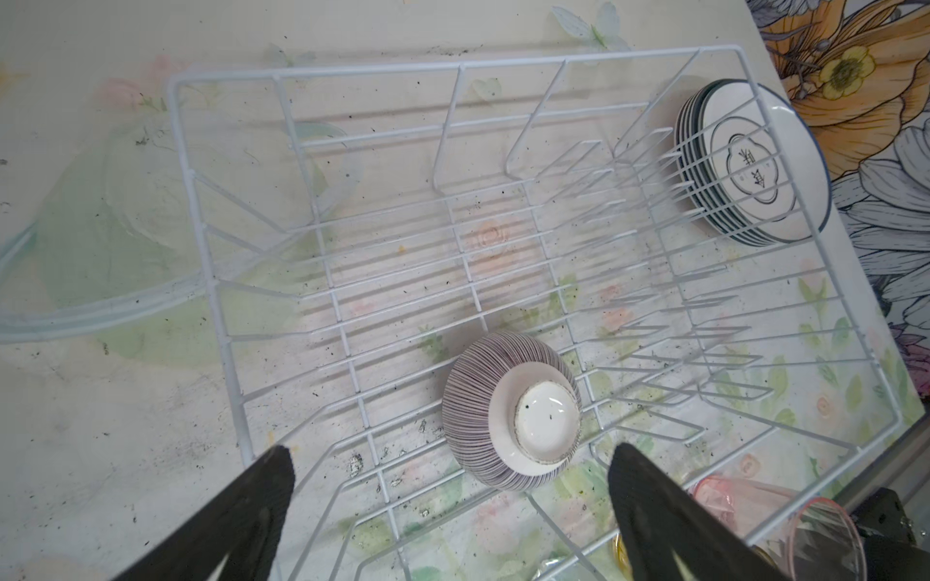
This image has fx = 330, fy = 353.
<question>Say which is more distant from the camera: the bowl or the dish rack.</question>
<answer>dish rack</answer>
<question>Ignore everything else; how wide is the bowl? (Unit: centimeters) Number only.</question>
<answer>10</answer>
